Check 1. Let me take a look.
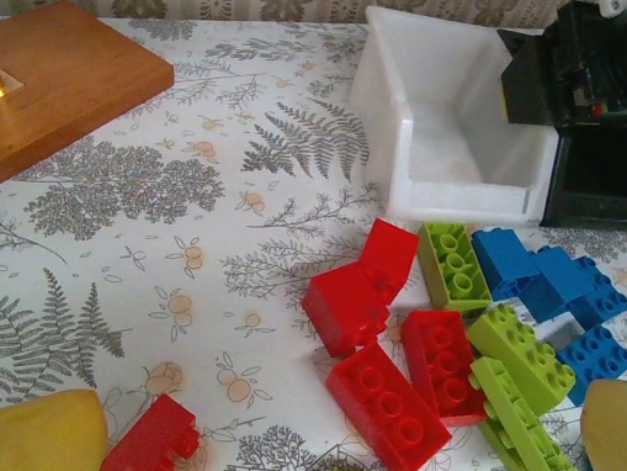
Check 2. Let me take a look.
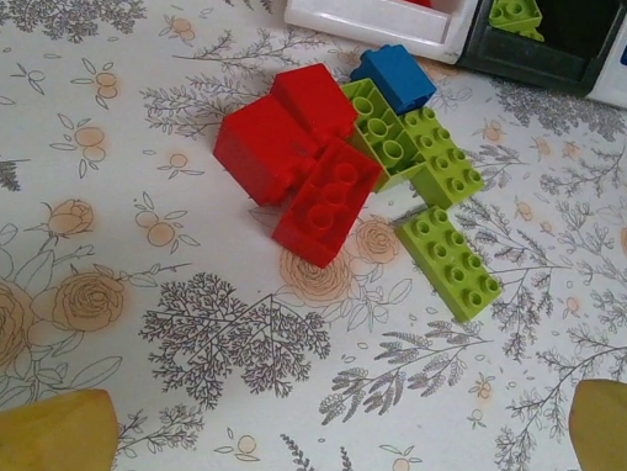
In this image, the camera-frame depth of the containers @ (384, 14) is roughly 295 mm.
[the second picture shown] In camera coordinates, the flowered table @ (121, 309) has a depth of 210 mm.
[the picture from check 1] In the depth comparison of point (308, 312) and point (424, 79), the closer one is point (308, 312).
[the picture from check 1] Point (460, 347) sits 277 mm from the camera.
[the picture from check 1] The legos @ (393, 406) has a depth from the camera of 248 mm.
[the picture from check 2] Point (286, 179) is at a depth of 233 mm.
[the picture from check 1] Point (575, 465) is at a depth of 270 mm.
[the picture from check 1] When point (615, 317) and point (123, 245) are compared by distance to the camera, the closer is point (123, 245).
